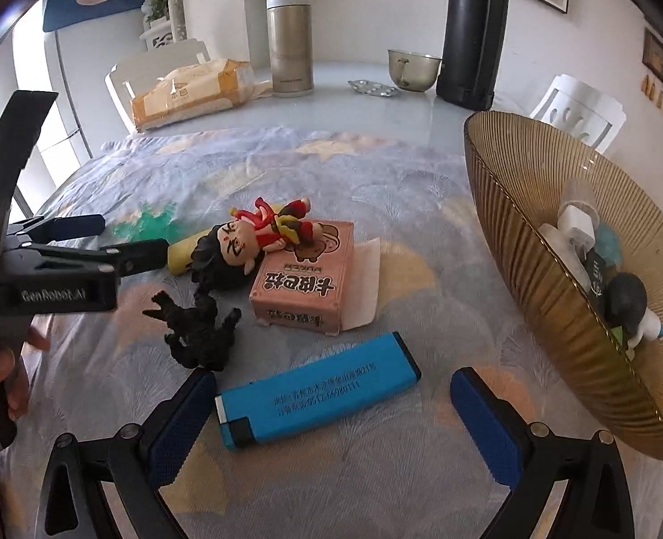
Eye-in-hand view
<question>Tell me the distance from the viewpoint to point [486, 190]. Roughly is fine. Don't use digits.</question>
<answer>Nine centimetres.</answer>
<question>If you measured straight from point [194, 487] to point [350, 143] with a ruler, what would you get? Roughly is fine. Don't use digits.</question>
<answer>Twenty-nine centimetres.</answer>
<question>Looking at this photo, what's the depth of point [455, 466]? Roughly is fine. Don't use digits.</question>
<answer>Eight centimetres.</answer>
